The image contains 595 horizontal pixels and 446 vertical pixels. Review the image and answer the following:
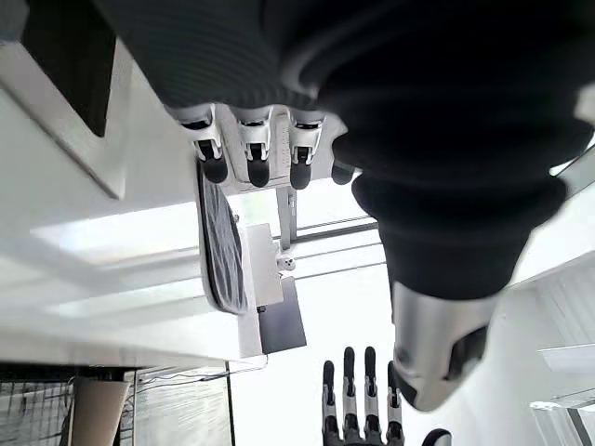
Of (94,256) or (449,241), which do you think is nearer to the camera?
(449,241)

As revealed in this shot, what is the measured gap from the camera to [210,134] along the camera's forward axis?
0.133 meters

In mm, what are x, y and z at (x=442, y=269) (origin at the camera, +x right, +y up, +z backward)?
(33, -7, -69)

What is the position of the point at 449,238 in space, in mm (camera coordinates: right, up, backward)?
(31, 0, -62)

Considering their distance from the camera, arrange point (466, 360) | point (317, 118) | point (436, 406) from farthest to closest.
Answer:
1. point (317, 118)
2. point (436, 406)
3. point (466, 360)

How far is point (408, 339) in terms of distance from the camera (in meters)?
0.092

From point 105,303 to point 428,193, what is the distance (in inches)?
6.08

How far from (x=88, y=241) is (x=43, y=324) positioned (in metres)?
0.040

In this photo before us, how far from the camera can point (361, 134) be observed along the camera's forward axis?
0.062 meters

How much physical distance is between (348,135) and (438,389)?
92 mm

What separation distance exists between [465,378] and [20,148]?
17.3cm

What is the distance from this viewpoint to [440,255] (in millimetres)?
66

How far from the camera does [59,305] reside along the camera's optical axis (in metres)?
0.116

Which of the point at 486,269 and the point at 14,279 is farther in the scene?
the point at 14,279

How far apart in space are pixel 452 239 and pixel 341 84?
0.128 ft

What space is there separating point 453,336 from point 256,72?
0.293 ft

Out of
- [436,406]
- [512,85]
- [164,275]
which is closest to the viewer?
[512,85]

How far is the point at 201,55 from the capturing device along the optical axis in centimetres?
6.6

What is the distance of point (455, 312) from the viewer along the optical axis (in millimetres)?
78

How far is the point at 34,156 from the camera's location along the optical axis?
0.354 feet

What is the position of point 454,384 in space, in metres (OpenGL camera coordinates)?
(0.051, -0.049, -0.099)

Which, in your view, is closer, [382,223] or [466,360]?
[382,223]

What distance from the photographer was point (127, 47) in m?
0.065
